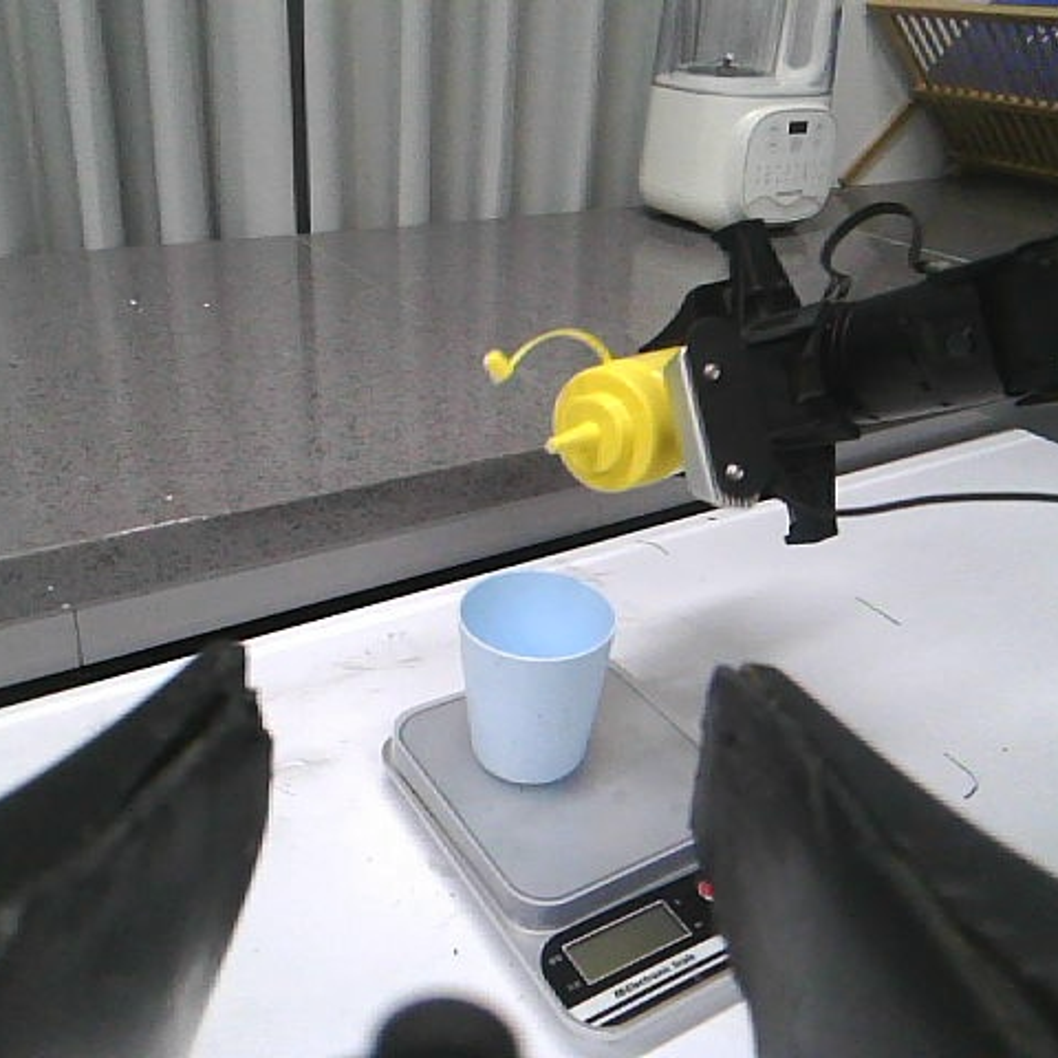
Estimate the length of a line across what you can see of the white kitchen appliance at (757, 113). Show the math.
Physical size ≈ 22.0 cm
Endpoints: (649, 110), (831, 116)
Apparent size = sqrt((831 - 649)^2 + (116 - 110)^2) = 182 px
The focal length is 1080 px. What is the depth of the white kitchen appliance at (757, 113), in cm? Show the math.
Depth = focal length * physical size / apparent size = 1080 * 22.0 / 182 = 130.5 cm
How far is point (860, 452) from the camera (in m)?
0.964
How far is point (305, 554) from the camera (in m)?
0.685
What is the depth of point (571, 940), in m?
0.465
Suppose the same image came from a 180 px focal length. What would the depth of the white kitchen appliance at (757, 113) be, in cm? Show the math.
Depth = focal length * physical size / apparent size = 180 * 22.0 / 182 = 21.8 cm
